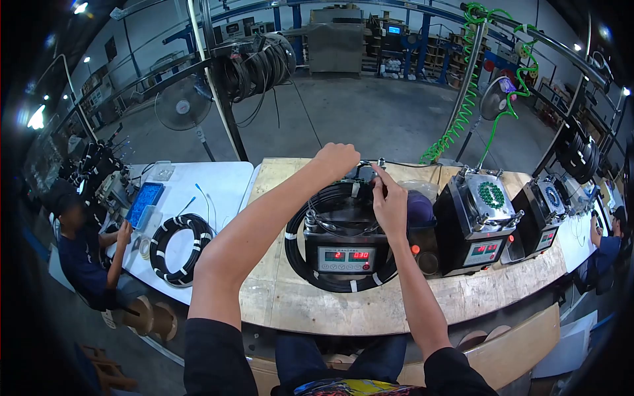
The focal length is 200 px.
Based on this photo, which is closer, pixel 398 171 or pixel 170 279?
pixel 170 279

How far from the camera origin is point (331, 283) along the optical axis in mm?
502

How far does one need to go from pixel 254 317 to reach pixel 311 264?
0.289 m

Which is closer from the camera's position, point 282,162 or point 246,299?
point 246,299

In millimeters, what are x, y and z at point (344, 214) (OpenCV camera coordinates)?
(32, 70, 471)

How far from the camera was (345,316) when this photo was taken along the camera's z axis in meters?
0.535

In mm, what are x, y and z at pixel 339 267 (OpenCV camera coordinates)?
(25, 225, 518)

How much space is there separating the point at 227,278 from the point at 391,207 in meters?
0.308

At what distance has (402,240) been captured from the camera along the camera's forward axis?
373 millimetres

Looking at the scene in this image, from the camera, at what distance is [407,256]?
0.366m

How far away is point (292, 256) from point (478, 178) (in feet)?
1.993

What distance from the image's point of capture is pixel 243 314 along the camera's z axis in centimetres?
52.1

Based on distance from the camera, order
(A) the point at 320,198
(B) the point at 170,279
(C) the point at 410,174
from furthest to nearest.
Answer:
1. (C) the point at 410,174
2. (B) the point at 170,279
3. (A) the point at 320,198

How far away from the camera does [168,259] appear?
0.647 meters

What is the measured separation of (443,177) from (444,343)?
799mm

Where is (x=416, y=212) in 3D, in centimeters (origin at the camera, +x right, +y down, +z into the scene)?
(29.8, 9.7, 65.5)

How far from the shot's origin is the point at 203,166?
1003mm

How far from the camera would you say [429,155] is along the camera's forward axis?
904 millimetres

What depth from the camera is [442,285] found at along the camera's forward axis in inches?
22.60

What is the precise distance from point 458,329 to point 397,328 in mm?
1064

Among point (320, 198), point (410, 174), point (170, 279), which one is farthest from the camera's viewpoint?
point (410, 174)

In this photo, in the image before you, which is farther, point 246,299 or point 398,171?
point 398,171

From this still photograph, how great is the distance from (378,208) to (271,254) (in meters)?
0.453
